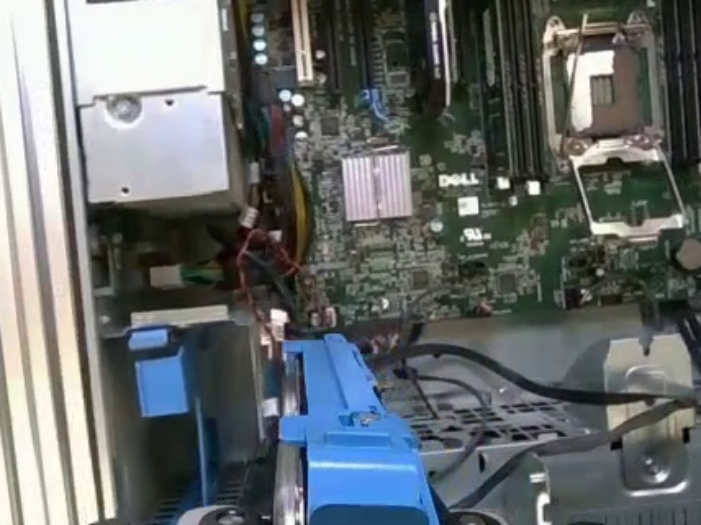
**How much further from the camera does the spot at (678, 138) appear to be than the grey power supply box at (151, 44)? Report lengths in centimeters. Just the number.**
18.3

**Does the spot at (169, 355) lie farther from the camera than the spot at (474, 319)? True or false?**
False

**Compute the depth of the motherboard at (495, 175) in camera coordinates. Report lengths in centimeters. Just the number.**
44.8

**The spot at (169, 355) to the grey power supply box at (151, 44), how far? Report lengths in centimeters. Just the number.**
14.0

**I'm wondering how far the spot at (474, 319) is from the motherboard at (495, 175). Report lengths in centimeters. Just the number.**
9.9

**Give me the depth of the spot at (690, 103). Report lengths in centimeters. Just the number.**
46.4

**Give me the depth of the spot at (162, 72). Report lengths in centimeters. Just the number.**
28.1

